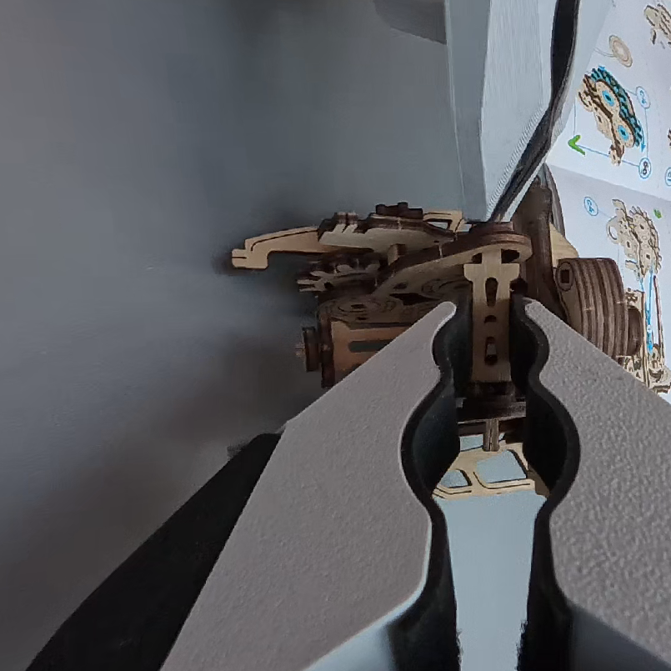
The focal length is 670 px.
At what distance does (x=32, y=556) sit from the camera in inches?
5.59

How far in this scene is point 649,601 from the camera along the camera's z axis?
6.4cm

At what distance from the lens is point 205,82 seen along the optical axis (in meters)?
0.18

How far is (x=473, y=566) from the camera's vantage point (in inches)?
7.32

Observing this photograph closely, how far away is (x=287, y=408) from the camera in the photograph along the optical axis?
172mm

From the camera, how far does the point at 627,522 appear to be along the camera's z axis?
0.07m

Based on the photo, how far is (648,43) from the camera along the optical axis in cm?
29.0
